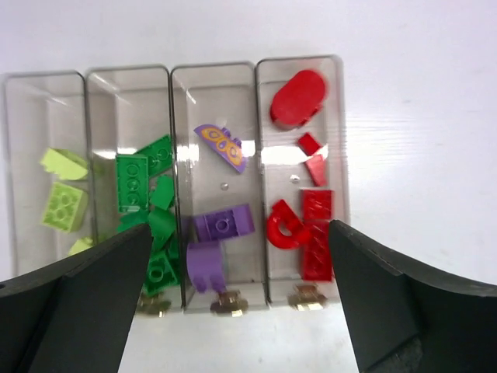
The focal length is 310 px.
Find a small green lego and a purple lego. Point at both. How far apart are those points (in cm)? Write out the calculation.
Small green lego: pixel (67, 201), depth ≈ 32.2 cm
Purple lego: pixel (228, 223), depth ≈ 31.7 cm
Difference in the image plane ≈ 17.2 cm
Depth difference = 32.2 - 31.7 = 0.5 cm
Straight-line distance = √(difference in the image plane² + depth difference²) = √(17.2² + 0.5²) = 17.2 cm
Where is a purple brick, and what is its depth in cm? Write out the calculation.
Location: (204, 256)
Opposite edges: (202, 242), (207, 289)
Size in pixels = √((207 - 202)² + (289 - 242)²) = 47 px
True size ≈ 4.6 cm
Depth = focal length · true size / size in pixels = 310 · 4.6 / 47 = 30.3 cm
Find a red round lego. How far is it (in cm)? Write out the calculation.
Location: (297, 101)
Opposite edges: (274, 123), (322, 77)
Size in pixels = √((322 - 274)² + (123 - 77)²) = 66 px
True size ≈ 6.6 cm
Depth = focal length · true size / size in pixels = 310 · 6.6 / 66 = 31.0 cm
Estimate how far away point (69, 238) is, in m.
0.343
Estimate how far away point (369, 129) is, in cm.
34.0
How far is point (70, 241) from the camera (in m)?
0.343
